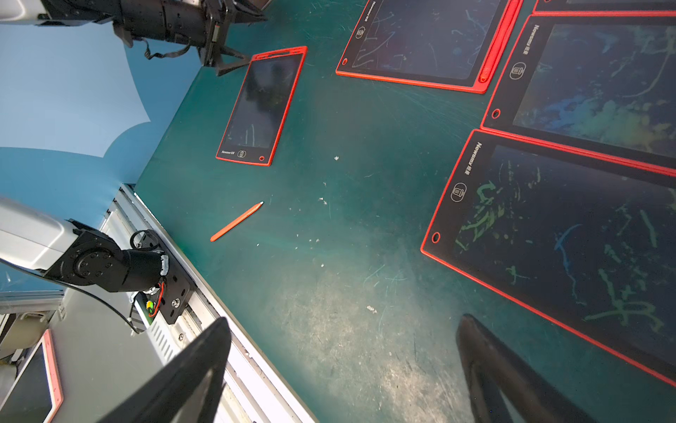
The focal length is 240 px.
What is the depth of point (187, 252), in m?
0.431
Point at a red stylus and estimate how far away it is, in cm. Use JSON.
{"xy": [236, 221], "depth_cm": 39.8}
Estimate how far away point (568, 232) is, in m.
0.215
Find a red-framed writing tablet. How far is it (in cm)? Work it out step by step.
Position in the image: (261, 106)
Opposite edges: (242, 163), (279, 49)
Size in the image = sqrt((279 - 242)^2 + (163 - 49)^2) = 120 px
Physical size: about 23.1 cm
Depth = focal length * physical size / size in the image = 240 * 23.1 / 120 = 46.2 cm
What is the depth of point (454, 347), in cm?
22.8
